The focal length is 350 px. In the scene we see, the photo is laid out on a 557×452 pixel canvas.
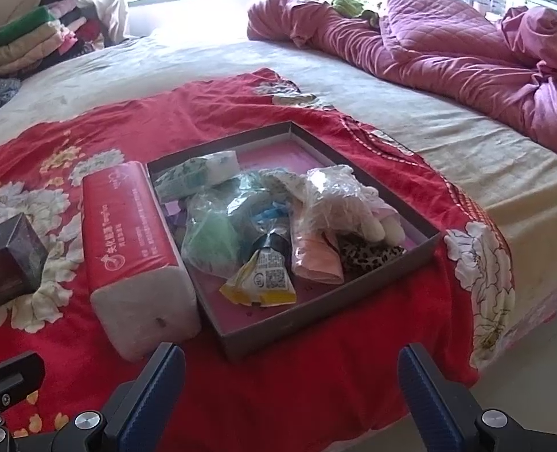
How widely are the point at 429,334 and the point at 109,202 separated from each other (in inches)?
12.21

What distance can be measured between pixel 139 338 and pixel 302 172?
0.297m

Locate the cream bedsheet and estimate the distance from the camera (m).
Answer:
(503, 160), 0.486 m

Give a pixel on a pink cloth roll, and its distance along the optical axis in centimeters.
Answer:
(316, 260), 28.5 centimeters

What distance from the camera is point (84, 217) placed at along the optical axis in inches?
11.10

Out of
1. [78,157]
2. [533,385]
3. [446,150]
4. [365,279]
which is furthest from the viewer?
[533,385]

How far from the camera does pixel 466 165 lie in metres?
0.473

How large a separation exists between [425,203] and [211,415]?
32.9 cm

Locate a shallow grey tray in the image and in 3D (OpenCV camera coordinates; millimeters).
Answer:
[302,317], at (18, 71, 270)

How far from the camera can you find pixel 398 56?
75.4 cm

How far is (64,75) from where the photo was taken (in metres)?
1.243

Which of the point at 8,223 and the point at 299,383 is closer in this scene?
the point at 299,383

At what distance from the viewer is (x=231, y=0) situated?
262.1 centimetres

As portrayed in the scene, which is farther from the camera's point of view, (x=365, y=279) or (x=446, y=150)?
(x=446, y=150)

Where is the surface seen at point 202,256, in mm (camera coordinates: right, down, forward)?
(-61, 24, 278)

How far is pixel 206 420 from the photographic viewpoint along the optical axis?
0.231 m

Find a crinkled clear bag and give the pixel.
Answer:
[337, 189]

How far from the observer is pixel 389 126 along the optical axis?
572 millimetres

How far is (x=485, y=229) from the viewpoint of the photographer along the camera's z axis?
352 mm

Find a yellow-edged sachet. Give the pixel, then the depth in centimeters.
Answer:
(265, 283), 28.0 centimeters

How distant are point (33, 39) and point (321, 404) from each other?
2.158 m

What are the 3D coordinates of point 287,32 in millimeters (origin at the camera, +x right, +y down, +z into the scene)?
(24, -665, 1084)
